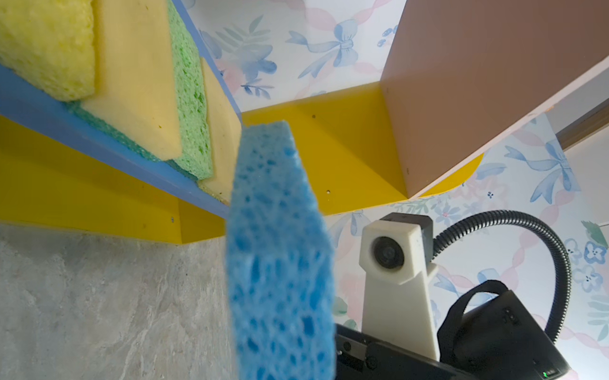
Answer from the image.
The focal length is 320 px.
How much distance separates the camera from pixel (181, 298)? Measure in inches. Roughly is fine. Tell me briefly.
20 inches or so.
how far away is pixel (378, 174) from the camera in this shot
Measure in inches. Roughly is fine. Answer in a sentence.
I'd say 21 inches.
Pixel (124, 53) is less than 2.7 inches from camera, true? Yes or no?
no
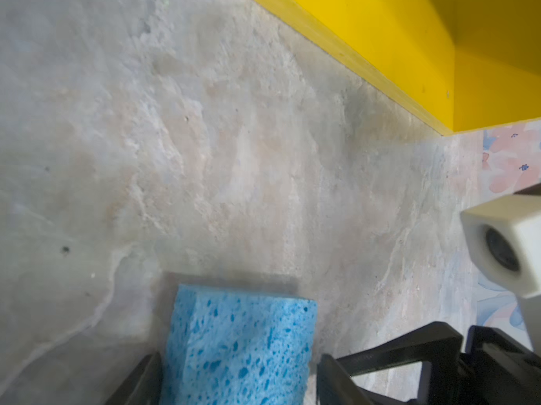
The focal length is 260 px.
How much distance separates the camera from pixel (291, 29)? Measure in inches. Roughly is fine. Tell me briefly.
6 inches or so.
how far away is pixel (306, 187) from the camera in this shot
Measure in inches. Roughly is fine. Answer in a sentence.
I'd say 6 inches.
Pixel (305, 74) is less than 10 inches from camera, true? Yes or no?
yes
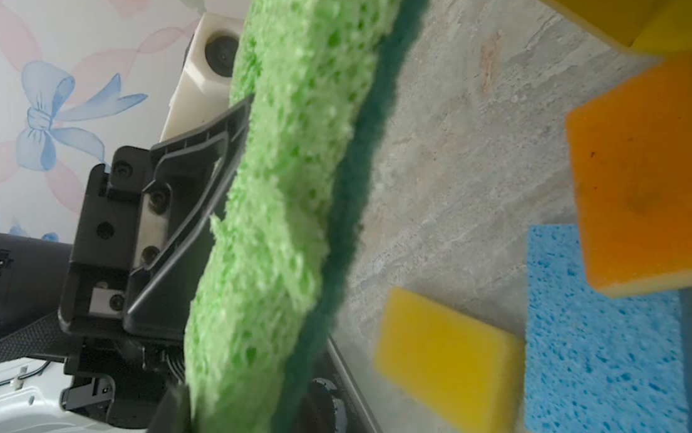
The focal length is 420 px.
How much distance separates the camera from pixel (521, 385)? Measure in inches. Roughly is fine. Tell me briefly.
13 inches or so.
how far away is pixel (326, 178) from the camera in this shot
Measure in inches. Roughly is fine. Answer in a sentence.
I'd say 3 inches.
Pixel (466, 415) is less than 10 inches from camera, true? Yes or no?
no
